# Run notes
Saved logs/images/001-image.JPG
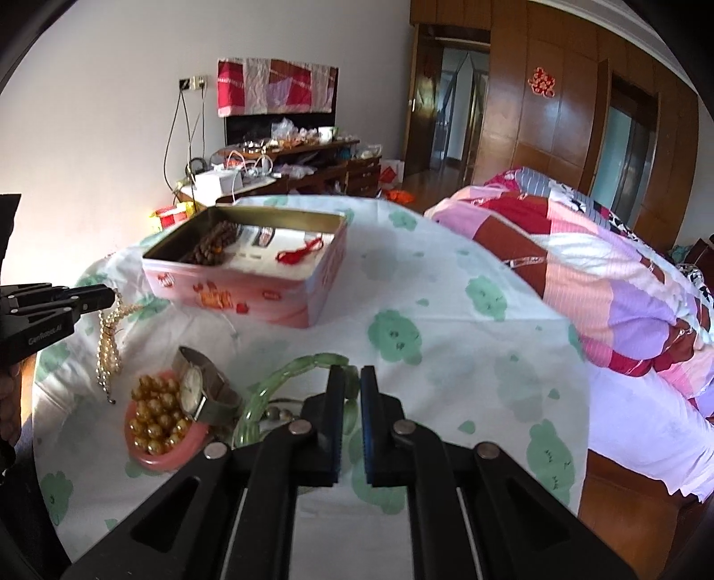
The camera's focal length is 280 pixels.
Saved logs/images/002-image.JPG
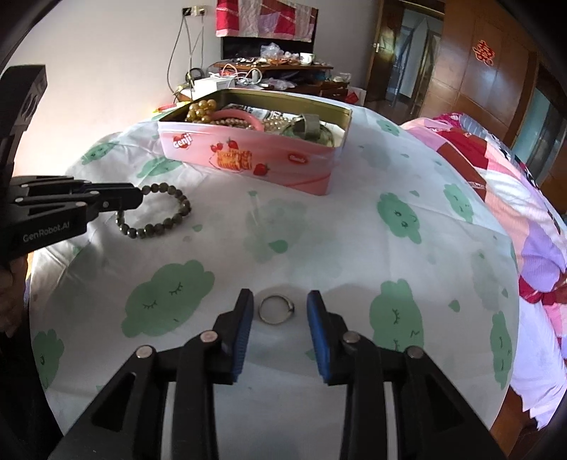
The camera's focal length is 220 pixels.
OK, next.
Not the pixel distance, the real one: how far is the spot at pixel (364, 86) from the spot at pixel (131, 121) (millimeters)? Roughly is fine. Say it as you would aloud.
Two thousand nine hundred thirty-four millimetres
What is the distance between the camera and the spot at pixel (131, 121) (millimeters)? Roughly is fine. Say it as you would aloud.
One thousand twenty-seven millimetres
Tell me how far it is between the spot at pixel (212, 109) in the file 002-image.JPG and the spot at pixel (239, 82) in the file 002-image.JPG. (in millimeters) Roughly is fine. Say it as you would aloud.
One thousand one hundred seventy-three millimetres
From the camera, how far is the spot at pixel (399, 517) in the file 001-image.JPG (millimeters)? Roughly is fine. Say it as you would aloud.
One hundred fifteen millimetres
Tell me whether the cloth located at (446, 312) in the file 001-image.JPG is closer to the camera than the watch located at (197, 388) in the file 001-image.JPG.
No
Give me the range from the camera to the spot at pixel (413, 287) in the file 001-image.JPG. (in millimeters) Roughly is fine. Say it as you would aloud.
Two hundred eighty millimetres
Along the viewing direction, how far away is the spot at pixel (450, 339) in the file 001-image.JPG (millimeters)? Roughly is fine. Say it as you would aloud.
Two hundred twenty-three millimetres
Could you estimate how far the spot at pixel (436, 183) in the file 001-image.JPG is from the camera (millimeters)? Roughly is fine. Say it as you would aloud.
Three thousand one hundred eight millimetres
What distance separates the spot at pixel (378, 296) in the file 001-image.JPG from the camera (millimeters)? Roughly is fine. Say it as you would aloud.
Two hundred sixty-seven millimetres
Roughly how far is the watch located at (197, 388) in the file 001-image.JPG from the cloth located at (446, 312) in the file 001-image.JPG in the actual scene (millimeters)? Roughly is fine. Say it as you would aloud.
Two hundred seventeen millimetres
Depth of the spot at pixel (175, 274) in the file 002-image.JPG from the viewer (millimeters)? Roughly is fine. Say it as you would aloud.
One hundred thirty-two millimetres
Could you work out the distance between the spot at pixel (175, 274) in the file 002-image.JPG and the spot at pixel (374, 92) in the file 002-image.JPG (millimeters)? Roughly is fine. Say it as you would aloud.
Three thousand seven hundred four millimetres
